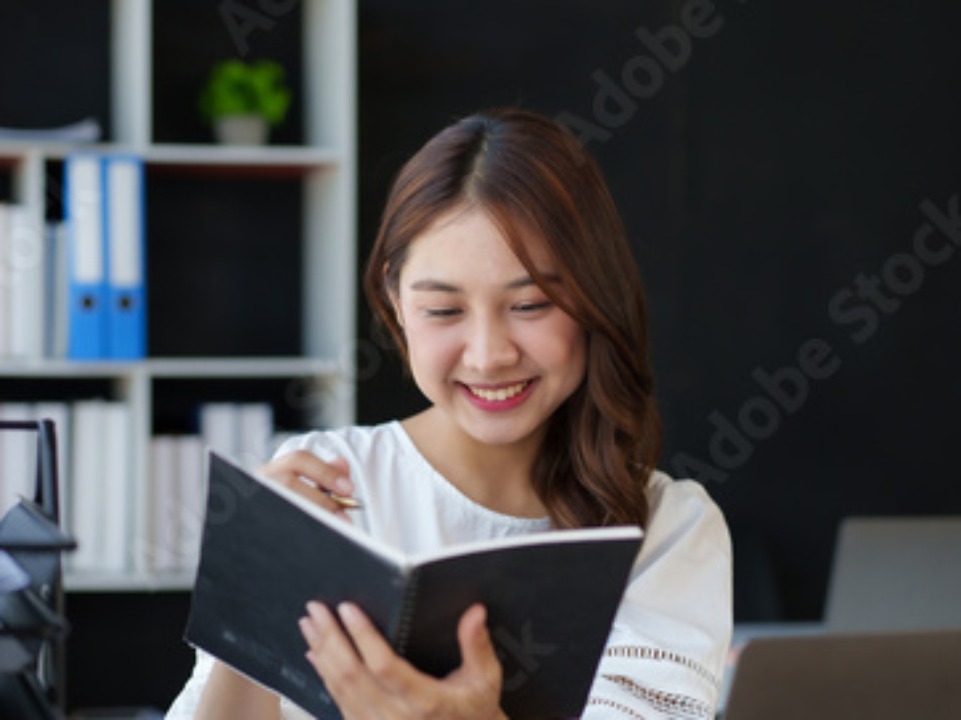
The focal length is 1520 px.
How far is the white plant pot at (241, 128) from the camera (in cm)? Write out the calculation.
Edges: (213, 130), (270, 130)
Actual size: about 11.5 cm
Size in the image = 270 - 213 = 57 px
Depth = focal length * actual size / size in the image = 1520 * 11.5 / 57 = 306.7 cm
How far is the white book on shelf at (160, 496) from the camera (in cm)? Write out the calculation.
Edges: (160, 436), (160, 572)
Actual size: about 26.9 cm
Size in the image = 572 - 436 = 136 px
Depth = focal length * actual size / size in the image = 1520 * 26.9 / 136 = 300.6 cm
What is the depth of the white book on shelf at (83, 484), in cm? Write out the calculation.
Edges: (88, 401), (84, 570)
Actual size: about 32.9 cm
Size in the image = sqrt((88 - 84)^2 + (570 - 401)^2) = 169 px
Depth = focal length * actual size / size in the image = 1520 * 32.9 / 169 = 295.9 cm
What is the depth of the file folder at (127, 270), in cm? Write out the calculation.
Edges: (125, 155), (125, 359)
Actual size: about 38.7 cm
Size in the image = 359 - 155 = 204 px
Depth = focal length * actual size / size in the image = 1520 * 38.7 / 204 = 288.4 cm
